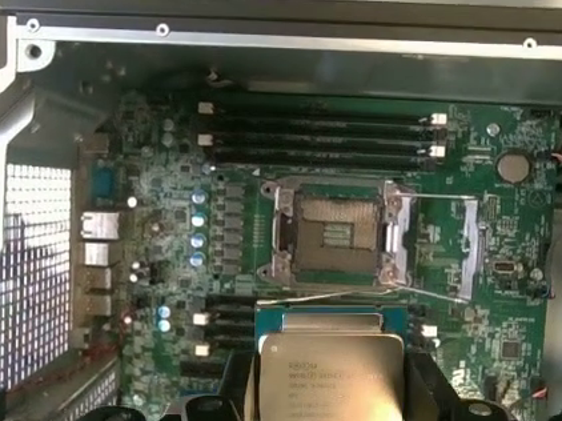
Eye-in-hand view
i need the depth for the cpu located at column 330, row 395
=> 5.4 in
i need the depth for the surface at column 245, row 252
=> 13.9 in
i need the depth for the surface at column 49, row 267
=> 11.6 in
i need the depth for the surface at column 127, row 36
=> 7.9 in
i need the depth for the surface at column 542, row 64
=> 8.6 in
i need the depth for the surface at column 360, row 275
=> 13.8 in
